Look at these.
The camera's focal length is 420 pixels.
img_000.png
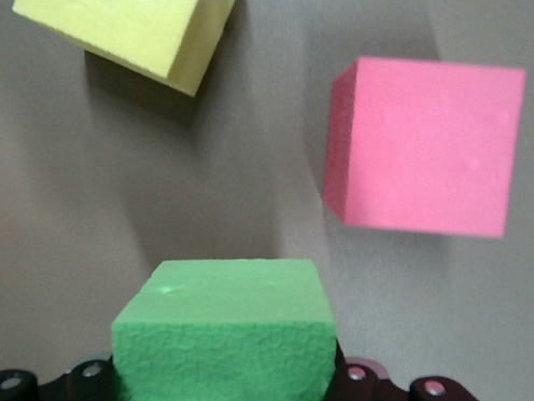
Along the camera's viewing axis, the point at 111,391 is 10.1 cm out.
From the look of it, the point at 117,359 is 11.4 cm from the camera.
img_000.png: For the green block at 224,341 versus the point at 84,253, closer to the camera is the green block at 224,341.
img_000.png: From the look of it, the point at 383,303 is 21.9 cm from the camera.
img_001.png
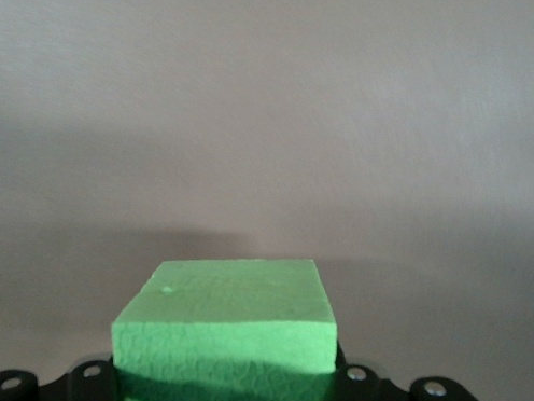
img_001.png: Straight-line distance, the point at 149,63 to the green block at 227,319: 15.7 cm.
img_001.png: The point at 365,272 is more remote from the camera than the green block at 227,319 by 12.7 cm.
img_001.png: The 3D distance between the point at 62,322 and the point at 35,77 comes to 13.9 cm.
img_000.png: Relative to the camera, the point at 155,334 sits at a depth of 11.3 cm.
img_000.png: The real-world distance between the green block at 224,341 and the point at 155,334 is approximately 1.9 cm.
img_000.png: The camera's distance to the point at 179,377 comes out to 11.5 cm.
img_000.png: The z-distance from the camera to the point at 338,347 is 13.1 cm.
